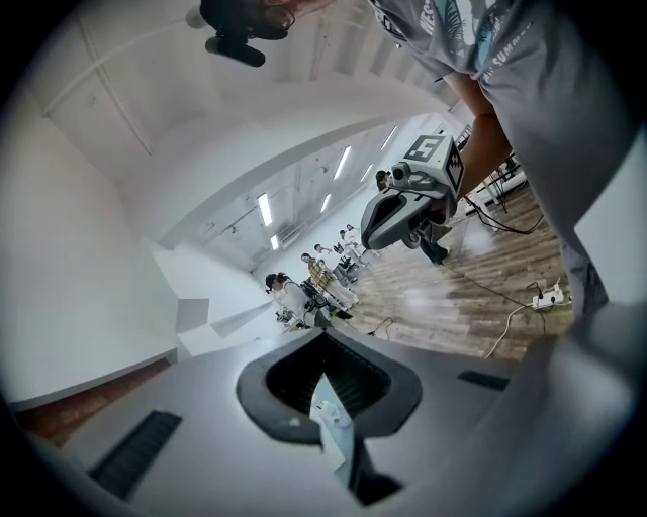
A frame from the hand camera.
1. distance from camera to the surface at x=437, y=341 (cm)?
About 105.3 centimeters.
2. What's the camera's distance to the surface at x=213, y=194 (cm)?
About 95.2 centimeters.
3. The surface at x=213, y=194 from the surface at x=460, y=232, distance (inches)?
About 123.5 inches.
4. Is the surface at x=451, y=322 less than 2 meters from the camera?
Yes.
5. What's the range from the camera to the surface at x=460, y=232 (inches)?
About 75.7 inches.
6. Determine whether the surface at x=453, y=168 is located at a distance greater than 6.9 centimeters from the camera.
Yes.
